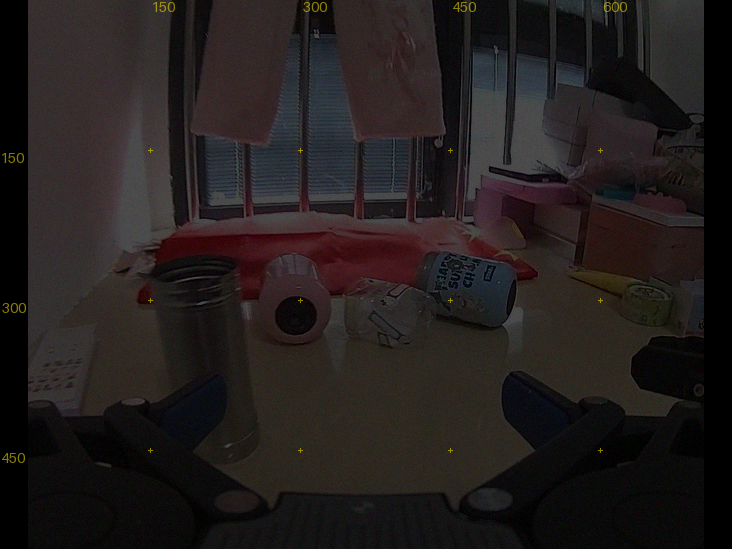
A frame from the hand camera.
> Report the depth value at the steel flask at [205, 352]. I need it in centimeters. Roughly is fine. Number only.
27
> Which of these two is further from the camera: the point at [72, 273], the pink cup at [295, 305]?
point at [72, 273]
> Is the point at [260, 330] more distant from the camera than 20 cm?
Yep
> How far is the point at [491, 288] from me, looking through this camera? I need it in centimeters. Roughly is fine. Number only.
49
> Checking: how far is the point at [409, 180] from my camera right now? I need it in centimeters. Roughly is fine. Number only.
104
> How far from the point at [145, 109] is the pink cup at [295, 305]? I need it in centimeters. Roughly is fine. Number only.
78
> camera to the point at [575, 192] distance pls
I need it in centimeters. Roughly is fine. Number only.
79
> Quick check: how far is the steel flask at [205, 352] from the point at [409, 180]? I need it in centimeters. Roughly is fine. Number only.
85
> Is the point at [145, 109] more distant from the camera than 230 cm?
Nope
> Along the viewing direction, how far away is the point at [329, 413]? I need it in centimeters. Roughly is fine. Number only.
37
